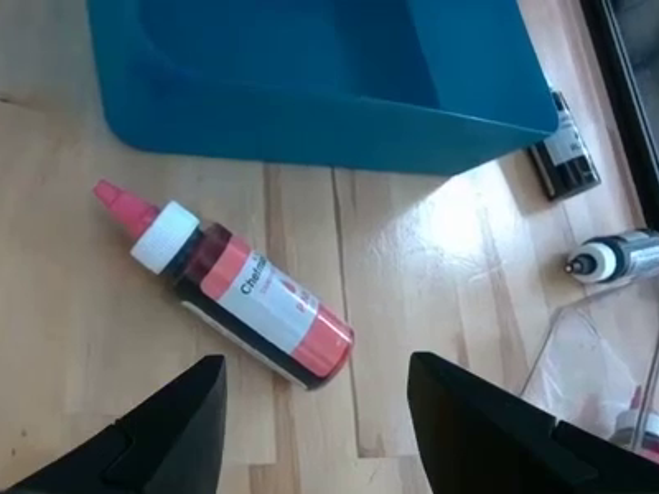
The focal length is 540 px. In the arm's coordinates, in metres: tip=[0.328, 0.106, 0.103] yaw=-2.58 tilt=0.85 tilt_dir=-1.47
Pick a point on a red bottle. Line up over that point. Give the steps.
Red bottle: at (239, 293)
Going straight down, the gripper lands at: (170, 441)
Gap right in the picture ≈ 0.014 m
Gap up in the picture ≈ 0.053 m
Picture right, in the arm's axes = (cos(yaw), sin(yaw)) = (cos(-2.58), sin(-2.58)) = (-0.846, -0.533)
Picture up, in the arm's axes = (-sin(yaw), cos(yaw)) = (0.533, -0.846)
Move = gap right × picture right + gap up × picture up = 0.014 × (-0.846, -0.533) + 0.053 × (0.533, -0.846) = (0.016, -0.052) m
Goal = tip + move = (0.328, 0.106) + (0.016, -0.052) = (0.344, 0.054) m
Length of the move = √(0.016² + (-0.052)²) = 0.054 m
Already lined up (within 0.02 m)? 0.054 ≥ 0.02, so no
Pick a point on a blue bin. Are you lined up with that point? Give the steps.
Blue bin: at (386, 84)
Going straight down, the gripper lands at: (170, 441)
Gap right in the picture ≈ 0.125 m
Gap up in the picture ≈ 0.230 m
Picture right, in the arm's axes = (cos(yaw), sin(yaw)) = (cos(-2.58), sin(-2.58)) = (-0.846, -0.533)
Picture up, in the arm's axes = (-sin(yaw), cos(yaw)) = (0.533, -0.846)
Move = gap right × picture right + gap up × picture up = 0.125 × (-0.846, -0.533) + 0.230 × (0.533, -0.846) = (0.017, -0.261) m
Goal = tip + move = (0.328, 0.106) + (0.017, -0.261) = (0.345, -0.155) m
Length of the move = √(0.017² + (-0.261)²) = 0.262 m
Lined up (within 0.02 m)? 0.262 ≥ 0.02, so no
